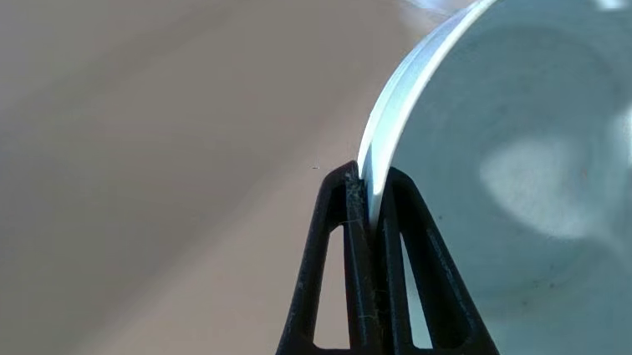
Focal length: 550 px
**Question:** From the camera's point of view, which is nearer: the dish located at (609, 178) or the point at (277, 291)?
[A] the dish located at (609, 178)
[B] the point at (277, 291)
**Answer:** [A] the dish located at (609, 178)

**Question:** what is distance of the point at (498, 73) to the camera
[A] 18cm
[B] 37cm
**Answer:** [A] 18cm

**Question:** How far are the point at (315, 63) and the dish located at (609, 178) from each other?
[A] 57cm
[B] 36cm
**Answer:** [B] 36cm

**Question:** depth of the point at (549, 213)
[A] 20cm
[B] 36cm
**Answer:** [A] 20cm

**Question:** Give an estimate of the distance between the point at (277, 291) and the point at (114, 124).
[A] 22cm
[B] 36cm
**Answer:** [A] 22cm

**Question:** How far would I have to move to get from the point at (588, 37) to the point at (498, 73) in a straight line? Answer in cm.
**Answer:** 3cm

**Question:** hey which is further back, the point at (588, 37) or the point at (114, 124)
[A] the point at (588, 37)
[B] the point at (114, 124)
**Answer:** [B] the point at (114, 124)

